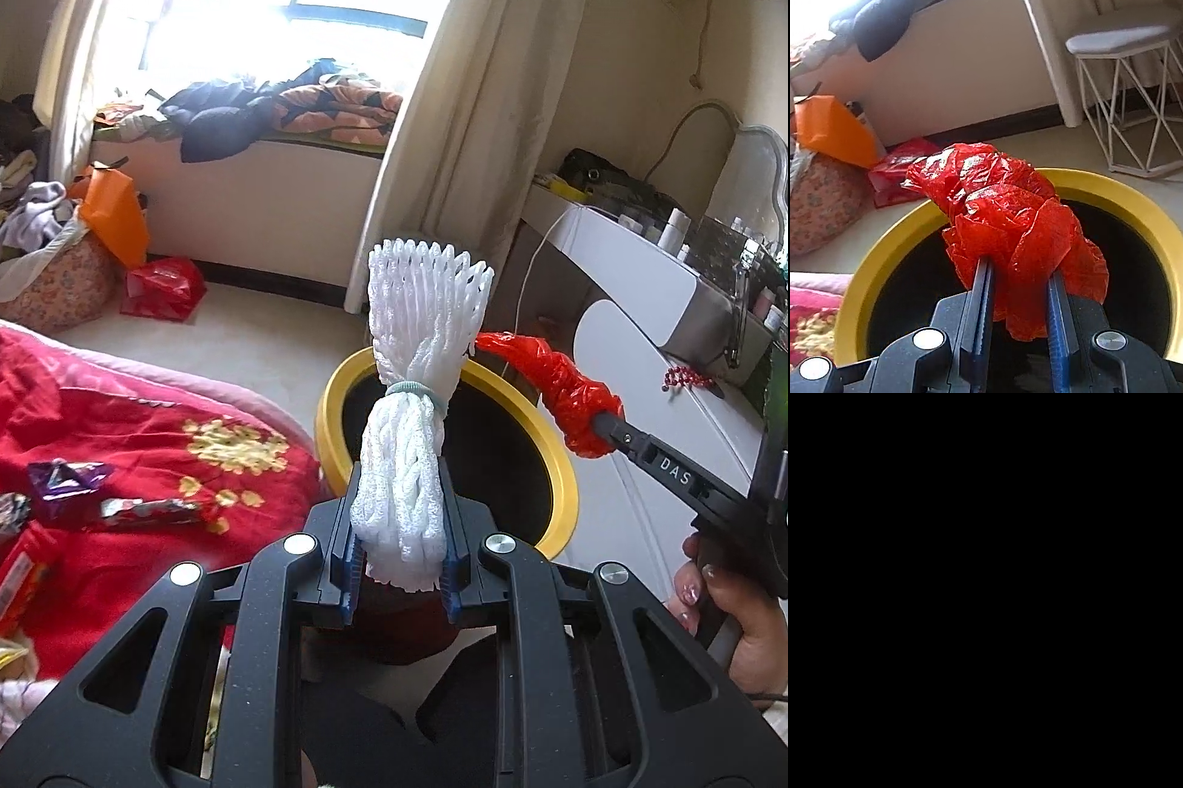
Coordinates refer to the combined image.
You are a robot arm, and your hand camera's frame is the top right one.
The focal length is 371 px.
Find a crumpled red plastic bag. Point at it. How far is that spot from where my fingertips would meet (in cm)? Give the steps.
Where the fingertips would meet: pixel (1022, 279), depth ≈ 12.9 cm
Crumpled red plastic bag: pixel (1016, 228), depth ≈ 11.9 cm
Ahead = object depth − fingertip depth = 11.9 − 12.9 = -1.0 cm
Right of the fingertips ≈ -0.2 cm
Down from the fingertips ≈ -2.0 cm
Total distance = √(ahead² + right² + down²) = √((-1.0)² + (-0.2)² + (-2.0)²) = 2.2 cm
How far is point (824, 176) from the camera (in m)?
1.400
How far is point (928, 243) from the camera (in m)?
0.331
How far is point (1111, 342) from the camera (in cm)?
7.7
